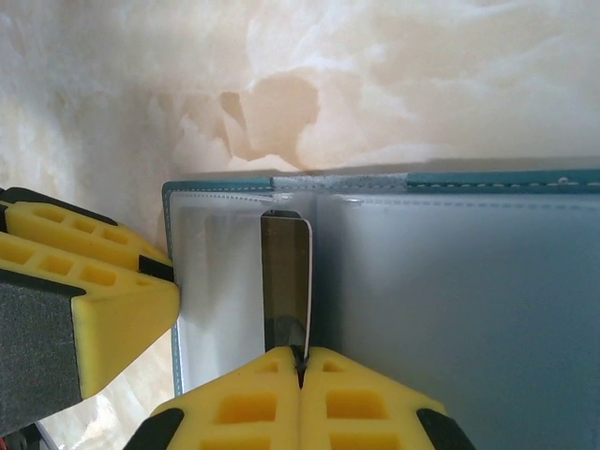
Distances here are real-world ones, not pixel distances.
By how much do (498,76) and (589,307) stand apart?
48 mm

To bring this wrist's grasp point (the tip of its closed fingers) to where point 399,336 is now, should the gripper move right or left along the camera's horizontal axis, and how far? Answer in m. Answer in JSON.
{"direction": "right", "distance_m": 0.024}

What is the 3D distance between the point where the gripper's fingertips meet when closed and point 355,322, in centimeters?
1.9

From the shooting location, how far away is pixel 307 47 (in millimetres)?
100

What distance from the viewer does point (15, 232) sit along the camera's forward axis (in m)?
0.13

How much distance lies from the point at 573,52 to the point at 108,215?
187 millimetres

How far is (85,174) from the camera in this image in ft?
0.62

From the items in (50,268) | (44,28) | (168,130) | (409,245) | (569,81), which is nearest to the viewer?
(569,81)

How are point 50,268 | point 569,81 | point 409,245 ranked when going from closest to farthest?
1. point 569,81
2. point 409,245
3. point 50,268

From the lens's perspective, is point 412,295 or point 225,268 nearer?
point 412,295

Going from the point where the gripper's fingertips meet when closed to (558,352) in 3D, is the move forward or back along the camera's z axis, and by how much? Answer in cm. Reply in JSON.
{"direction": "back", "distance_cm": 2.2}

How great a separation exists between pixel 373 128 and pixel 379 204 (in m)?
0.02

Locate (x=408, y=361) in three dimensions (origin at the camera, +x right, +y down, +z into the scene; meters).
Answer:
(0.027, 0.033, 0.092)

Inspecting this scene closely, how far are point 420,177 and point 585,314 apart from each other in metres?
0.04

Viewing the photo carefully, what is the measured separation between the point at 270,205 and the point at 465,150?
56 mm

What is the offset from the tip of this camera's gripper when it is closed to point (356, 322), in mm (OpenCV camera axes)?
(15, -10, 6)

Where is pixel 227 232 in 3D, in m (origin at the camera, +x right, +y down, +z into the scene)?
(-0.025, 0.001, 0.125)

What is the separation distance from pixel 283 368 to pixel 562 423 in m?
0.06

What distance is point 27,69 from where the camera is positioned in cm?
21.6

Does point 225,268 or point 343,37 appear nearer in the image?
point 343,37

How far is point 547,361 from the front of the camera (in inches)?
2.86

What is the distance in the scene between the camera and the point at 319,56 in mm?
98

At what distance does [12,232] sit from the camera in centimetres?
12.6

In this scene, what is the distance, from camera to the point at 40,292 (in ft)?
0.31

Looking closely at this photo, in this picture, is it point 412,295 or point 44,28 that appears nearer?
point 412,295

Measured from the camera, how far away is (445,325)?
8.4 centimetres

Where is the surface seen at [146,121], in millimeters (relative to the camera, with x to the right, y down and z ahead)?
(-63, -44, 150)
